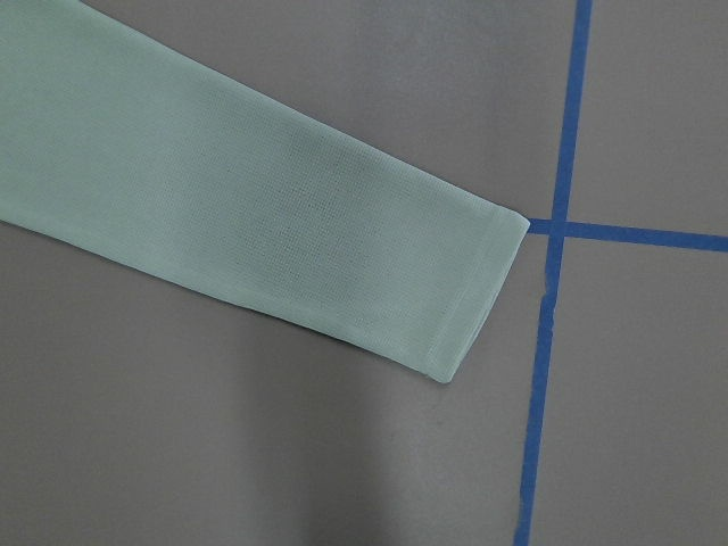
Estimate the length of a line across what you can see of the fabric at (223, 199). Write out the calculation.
Actual span: about 14.1 cm
Opposite edges: (182, 285), (272, 100)
Span in pixels = sqrt((272 - 182)^2 + (285 - 100)^2) = 206 px
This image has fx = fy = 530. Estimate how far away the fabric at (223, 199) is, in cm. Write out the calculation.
Depth = focal length * actual span / span in pixels = 530 * 14.1 / 206 = 36.3 cm
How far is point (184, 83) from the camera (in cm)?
36.2
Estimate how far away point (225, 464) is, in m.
0.372
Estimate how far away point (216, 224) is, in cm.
36.4
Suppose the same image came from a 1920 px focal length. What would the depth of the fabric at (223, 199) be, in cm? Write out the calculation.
Depth = focal length * actual span / span in pixels = 1920 * 14.1 / 206 = 131.4 cm
